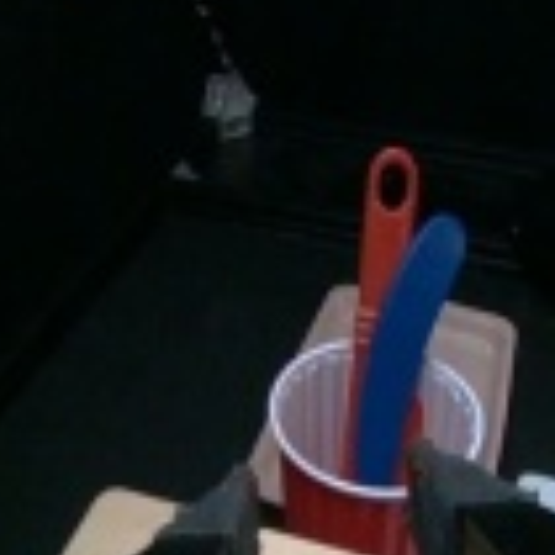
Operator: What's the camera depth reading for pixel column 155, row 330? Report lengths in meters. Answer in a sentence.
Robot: The estimated depth of pixel column 155, row 330 from the camera is 0.662 m.
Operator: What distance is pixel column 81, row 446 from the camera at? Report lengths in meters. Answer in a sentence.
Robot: The image puts pixel column 81, row 446 at a depth of 0.562 m.
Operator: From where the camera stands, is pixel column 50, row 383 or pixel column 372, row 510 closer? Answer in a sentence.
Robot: Comparing pixel column 50, row 383 with pixel column 372, row 510, the nearer to the camera is pixel column 372, row 510.
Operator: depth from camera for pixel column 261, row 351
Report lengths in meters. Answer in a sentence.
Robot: The camera sees pixel column 261, row 351 at a depth of 0.640 m.
